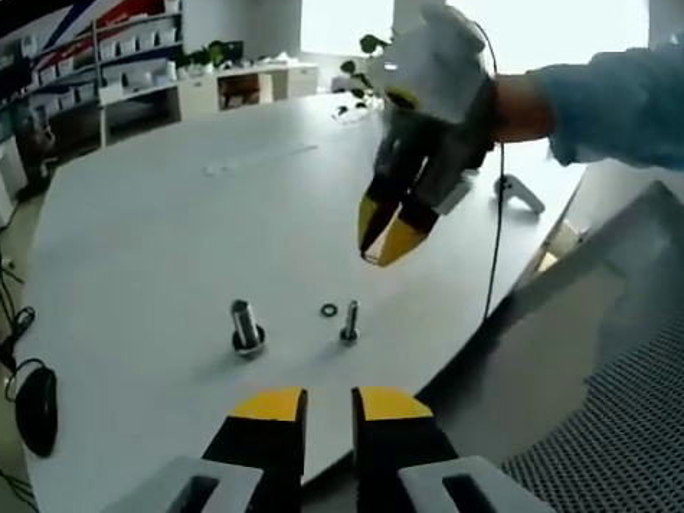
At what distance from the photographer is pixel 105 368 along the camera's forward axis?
252mm

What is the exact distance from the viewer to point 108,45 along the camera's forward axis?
107.37 inches

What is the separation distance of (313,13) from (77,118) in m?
3.913

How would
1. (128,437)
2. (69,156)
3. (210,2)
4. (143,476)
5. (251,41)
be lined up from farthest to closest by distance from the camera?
1. (251,41)
2. (210,2)
3. (69,156)
4. (128,437)
5. (143,476)

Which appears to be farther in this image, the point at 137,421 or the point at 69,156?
the point at 69,156

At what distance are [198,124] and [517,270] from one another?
3.519 ft

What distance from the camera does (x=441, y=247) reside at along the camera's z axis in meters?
0.462

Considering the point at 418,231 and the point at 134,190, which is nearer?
the point at 418,231

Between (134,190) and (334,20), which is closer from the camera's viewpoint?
(134,190)

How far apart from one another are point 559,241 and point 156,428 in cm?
220.1

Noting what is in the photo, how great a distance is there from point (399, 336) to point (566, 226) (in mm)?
1961

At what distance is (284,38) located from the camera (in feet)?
12.438

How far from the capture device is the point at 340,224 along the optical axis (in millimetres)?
491

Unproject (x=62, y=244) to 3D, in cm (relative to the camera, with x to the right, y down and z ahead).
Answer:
(-53.5, -2.2, 40.1)

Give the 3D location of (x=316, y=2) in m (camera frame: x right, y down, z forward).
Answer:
(-0.290, -3.473, 3.085)

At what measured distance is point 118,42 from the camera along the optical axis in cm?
283.7

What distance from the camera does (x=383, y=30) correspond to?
2.735 metres

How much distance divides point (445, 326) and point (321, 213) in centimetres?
27.6

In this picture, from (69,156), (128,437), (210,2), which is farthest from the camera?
(210,2)

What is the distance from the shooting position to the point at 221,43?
9.567 ft

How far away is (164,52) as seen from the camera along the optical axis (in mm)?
3433

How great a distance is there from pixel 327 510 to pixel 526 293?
0.346m

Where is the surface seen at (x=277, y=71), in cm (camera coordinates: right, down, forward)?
(-70.5, -209.5, 293.7)
